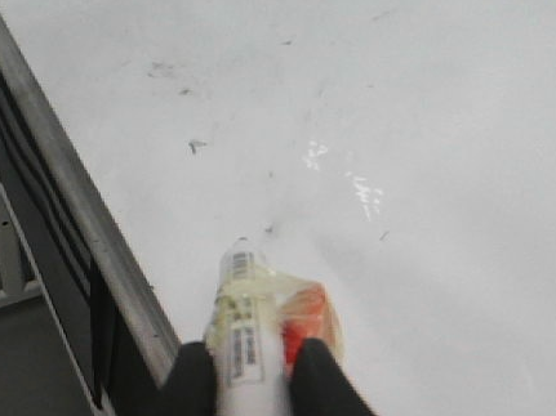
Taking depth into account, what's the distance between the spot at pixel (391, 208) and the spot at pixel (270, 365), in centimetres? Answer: 15.9 centimetres
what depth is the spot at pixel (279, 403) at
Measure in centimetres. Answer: 9.7 centimetres
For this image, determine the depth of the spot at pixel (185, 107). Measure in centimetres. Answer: 33.4 centimetres
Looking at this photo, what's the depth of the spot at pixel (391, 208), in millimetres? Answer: 257 millimetres
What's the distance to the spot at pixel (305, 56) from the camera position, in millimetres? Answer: 302 millimetres
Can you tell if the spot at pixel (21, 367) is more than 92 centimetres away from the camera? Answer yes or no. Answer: Yes
